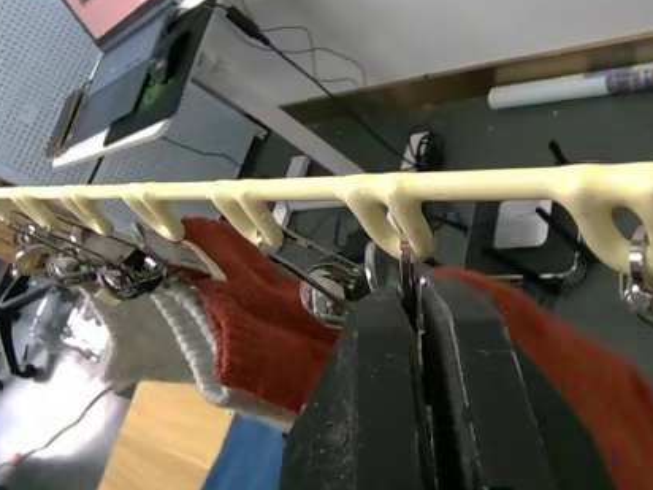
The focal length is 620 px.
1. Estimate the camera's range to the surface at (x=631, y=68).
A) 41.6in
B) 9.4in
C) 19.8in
A) 41.6in
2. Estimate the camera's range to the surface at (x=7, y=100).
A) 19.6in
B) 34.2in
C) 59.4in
C) 59.4in
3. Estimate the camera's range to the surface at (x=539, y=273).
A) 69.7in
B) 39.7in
B) 39.7in
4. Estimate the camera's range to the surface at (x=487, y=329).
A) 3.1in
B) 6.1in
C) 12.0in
A) 3.1in
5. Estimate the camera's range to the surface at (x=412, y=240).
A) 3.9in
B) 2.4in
A) 3.9in
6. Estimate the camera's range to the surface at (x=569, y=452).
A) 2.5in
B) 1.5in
A) 2.5in
